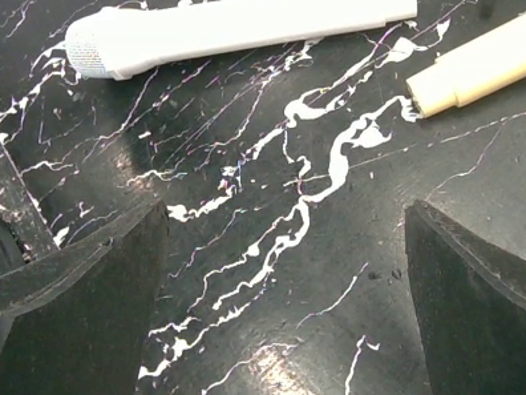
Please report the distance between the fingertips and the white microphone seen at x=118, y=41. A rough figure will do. 24cm
